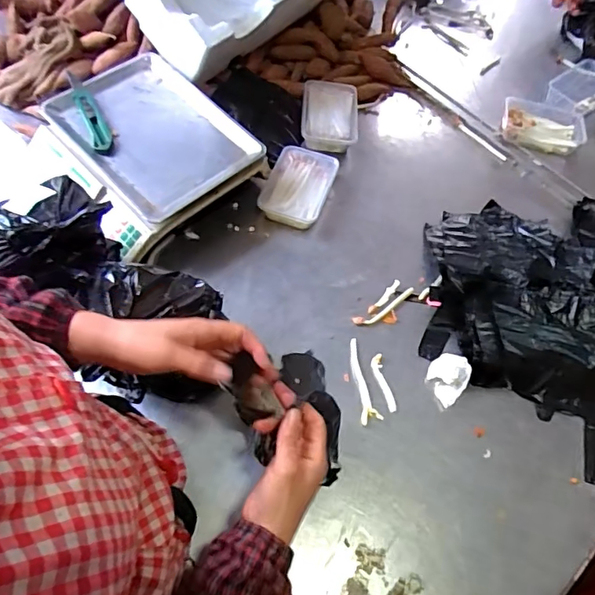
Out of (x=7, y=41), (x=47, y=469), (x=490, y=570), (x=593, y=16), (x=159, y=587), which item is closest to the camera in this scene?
(x=47, y=469)

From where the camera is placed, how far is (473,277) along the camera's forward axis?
828 millimetres

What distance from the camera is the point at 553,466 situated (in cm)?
70.4

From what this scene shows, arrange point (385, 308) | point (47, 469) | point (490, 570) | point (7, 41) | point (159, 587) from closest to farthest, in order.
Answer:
point (47, 469) → point (159, 587) → point (490, 570) → point (385, 308) → point (7, 41)

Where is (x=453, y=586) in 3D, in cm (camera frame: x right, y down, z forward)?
(19.4, 36.1, 61.9)

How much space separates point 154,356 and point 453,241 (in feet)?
2.010

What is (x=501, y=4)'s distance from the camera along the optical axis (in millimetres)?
1273

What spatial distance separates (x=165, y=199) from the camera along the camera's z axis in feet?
2.606

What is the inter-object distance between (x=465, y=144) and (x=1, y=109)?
92.4 cm

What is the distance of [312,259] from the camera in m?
0.864

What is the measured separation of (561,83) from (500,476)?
0.940 meters

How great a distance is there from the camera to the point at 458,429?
0.720 m

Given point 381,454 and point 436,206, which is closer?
point 381,454

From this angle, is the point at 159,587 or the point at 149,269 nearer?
the point at 159,587

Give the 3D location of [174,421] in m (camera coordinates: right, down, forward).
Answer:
(-0.175, 0.177, 0.708)

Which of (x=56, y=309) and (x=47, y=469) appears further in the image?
(x=56, y=309)

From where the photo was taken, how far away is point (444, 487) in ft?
2.220

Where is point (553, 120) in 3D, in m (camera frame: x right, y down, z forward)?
(0.533, -0.368, 1.033)

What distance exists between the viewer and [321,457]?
471 mm

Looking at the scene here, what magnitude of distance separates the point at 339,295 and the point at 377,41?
648 millimetres

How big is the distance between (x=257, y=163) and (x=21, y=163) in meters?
0.461

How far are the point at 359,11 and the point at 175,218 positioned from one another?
2.293 feet

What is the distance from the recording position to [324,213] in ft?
3.044
